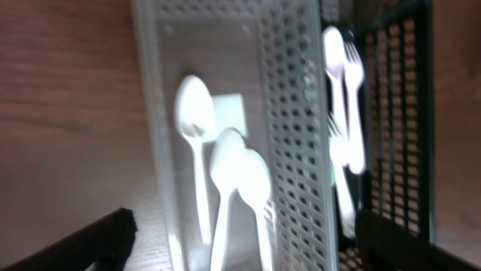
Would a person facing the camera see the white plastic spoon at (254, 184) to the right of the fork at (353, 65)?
yes
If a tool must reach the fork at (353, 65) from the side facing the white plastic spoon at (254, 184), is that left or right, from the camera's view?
left
